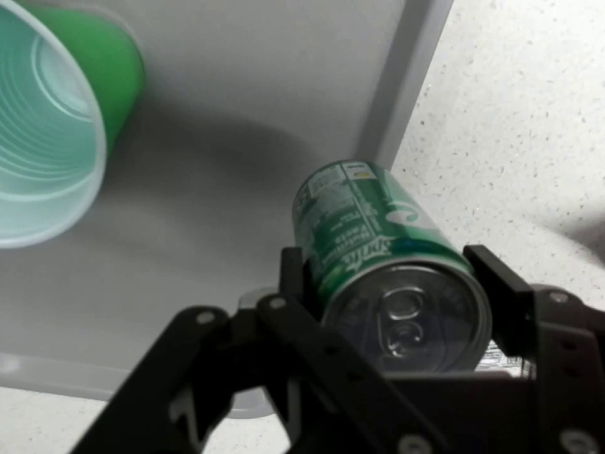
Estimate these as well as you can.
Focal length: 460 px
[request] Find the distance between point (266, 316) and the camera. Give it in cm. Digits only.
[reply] 11.0
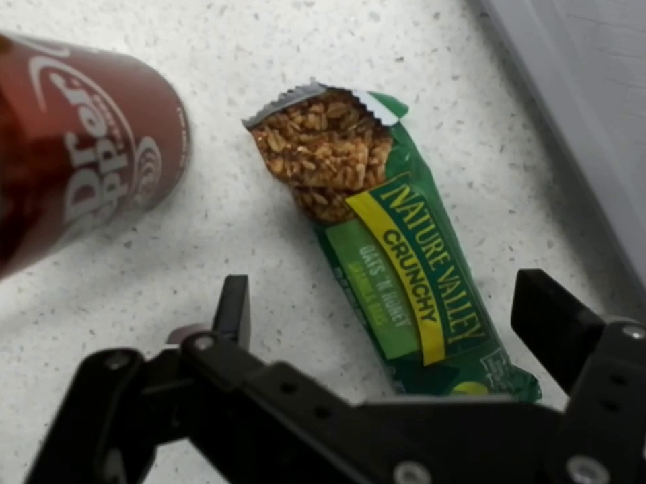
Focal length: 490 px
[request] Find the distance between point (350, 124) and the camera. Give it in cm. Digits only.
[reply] 15.9
